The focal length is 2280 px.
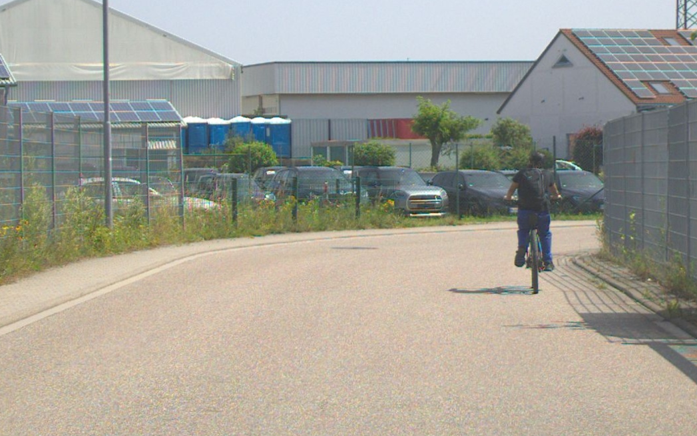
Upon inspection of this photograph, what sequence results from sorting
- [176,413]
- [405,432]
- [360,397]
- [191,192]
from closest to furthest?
[405,432], [176,413], [360,397], [191,192]

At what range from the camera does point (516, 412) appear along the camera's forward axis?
1344 cm

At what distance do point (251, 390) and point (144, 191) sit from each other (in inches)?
927

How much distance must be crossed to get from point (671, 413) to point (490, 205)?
41.4 m

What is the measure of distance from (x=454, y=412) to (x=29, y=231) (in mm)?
15414

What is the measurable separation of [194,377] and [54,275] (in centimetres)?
1217

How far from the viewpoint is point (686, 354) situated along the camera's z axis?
57.8ft

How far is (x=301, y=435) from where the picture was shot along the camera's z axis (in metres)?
12.3

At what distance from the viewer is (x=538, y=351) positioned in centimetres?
1764

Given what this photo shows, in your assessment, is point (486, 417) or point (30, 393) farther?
point (30, 393)

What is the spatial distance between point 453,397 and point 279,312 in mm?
7653

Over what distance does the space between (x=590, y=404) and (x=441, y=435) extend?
185 cm

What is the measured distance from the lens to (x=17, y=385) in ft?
48.8

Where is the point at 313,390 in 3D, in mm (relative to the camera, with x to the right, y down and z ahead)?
(-227, 1092, 14617)

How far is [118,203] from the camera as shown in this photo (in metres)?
35.1

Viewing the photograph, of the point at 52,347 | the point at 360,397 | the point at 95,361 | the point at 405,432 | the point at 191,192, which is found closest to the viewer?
the point at 405,432

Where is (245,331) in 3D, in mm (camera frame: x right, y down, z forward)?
(-869, 959, 19394)

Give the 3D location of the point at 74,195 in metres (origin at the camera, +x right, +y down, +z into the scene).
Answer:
(-3.83, -0.32, 32.04)

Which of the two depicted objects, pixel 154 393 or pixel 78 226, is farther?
pixel 78 226

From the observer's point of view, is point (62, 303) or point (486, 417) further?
point (62, 303)

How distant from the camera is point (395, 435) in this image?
1234 centimetres

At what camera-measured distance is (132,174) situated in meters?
36.3

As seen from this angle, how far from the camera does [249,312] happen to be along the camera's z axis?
21.8 metres
